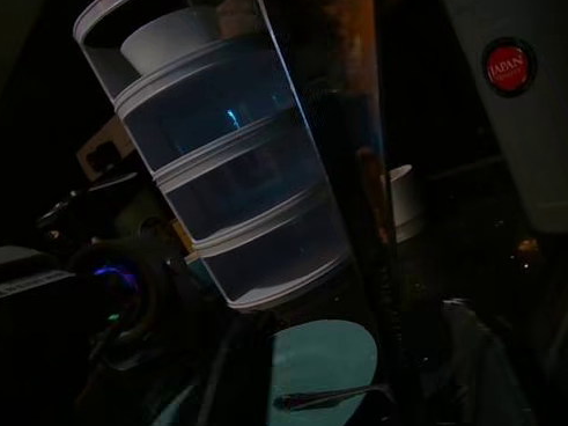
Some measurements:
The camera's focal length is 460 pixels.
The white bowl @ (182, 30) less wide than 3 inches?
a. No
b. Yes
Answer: b. Yes
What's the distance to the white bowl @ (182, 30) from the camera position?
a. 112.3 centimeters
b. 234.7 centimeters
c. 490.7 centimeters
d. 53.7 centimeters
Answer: d. 53.7 centimeters
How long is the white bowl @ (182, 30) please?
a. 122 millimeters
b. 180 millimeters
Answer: a. 122 millimeters
